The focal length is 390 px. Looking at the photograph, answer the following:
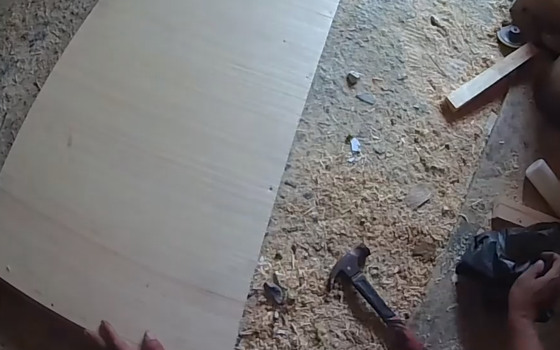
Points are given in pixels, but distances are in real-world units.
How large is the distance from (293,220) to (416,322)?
29.8 cm

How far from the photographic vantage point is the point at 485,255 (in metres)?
0.655

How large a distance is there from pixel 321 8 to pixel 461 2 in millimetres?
488

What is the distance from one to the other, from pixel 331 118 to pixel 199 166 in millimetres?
305

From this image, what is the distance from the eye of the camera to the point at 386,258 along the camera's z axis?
2.324 ft

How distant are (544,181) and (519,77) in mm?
321

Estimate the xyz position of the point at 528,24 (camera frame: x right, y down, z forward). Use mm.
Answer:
(735, -430, 930)

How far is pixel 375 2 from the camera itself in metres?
0.886

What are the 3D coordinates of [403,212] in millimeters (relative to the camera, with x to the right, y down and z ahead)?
(236, 77, 736)

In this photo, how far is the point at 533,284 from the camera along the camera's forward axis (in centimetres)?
52.1

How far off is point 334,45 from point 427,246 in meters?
0.478

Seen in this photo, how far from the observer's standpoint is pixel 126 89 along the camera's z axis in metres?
0.636

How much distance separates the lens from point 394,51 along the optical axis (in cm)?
84.8

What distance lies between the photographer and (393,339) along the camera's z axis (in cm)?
64.2

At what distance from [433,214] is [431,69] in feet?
1.189

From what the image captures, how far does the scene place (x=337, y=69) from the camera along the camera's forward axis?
2.669 feet

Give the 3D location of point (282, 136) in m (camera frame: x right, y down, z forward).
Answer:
(0.004, -0.066, 0.671)

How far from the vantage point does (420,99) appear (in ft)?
2.708
